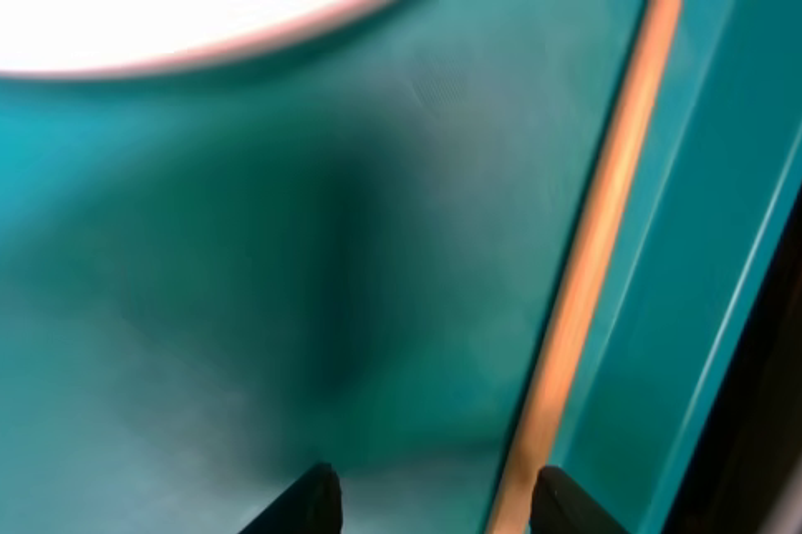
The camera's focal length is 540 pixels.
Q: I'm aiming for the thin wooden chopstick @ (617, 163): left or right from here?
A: right
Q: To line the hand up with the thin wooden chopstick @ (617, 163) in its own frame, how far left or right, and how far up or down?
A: right 35 mm, then up 52 mm
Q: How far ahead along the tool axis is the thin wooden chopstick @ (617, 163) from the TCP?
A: 32 mm
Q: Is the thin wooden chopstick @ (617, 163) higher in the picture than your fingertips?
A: yes
